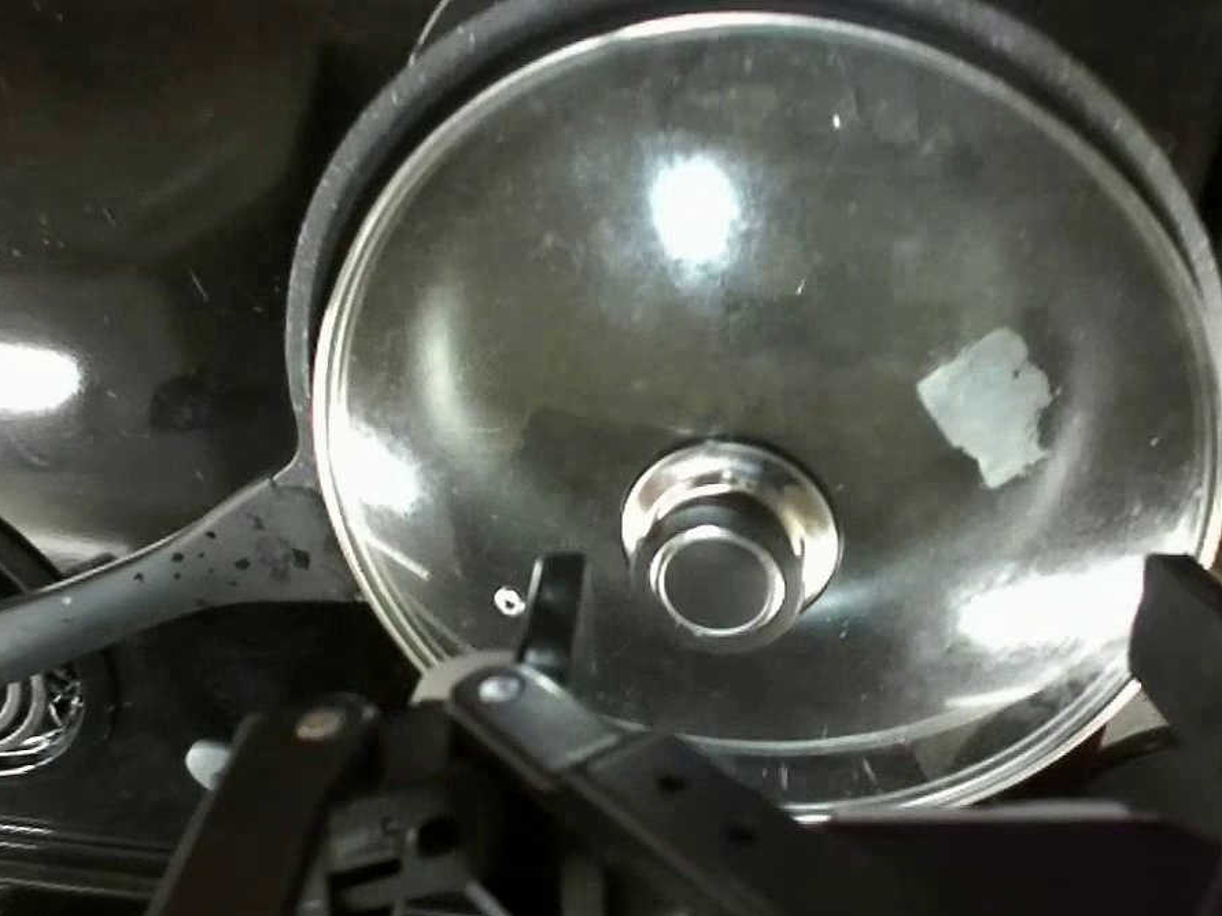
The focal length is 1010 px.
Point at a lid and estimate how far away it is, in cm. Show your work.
Location: (768, 333)
Edge pixels: (358, 232), (1189, 552)
Apparent size = sqrt((1189 - 358)^2 + (552 - 232)^2) = 890 px
True size ≈ 24.8 cm
Distance from the camera = focal length * true size / apparent size = 1010 * 24.8 / 890 = 28.1 cm
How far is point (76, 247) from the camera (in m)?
0.37
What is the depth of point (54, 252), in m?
0.38
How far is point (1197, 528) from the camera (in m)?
0.28
